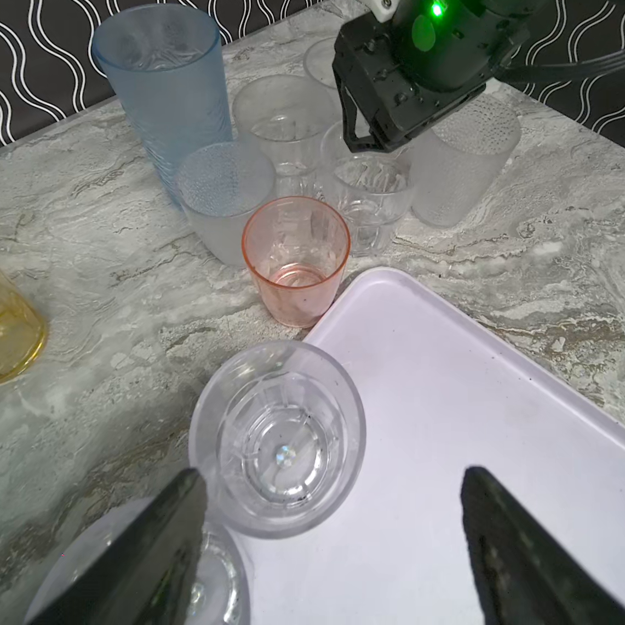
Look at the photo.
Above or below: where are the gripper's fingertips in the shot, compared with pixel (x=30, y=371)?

Below

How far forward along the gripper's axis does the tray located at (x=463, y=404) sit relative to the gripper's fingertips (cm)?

14.2 centimetres

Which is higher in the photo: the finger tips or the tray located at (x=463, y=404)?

The tray located at (x=463, y=404)

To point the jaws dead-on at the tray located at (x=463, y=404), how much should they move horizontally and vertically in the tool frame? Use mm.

Right: 94 millimetres, down: 114 millimetres

